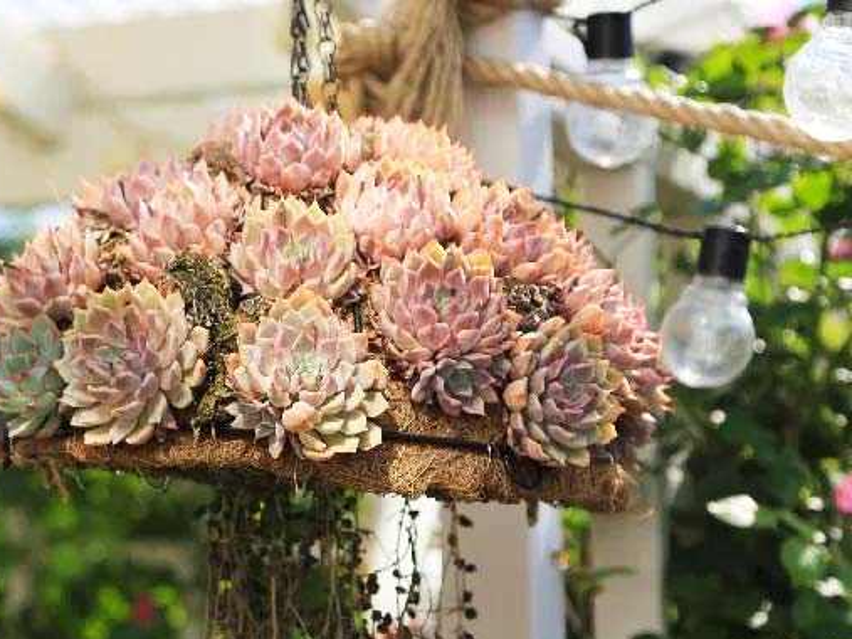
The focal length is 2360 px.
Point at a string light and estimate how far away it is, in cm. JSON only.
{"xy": [708, 298], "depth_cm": 168.7}
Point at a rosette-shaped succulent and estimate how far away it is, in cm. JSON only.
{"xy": [446, 327], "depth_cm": 131.0}
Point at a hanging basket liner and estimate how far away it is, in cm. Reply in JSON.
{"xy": [380, 468], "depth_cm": 131.4}
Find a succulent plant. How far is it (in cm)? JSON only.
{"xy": [625, 350], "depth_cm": 137.7}
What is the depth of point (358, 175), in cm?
139.0
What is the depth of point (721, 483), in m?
1.980
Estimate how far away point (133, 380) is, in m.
1.312
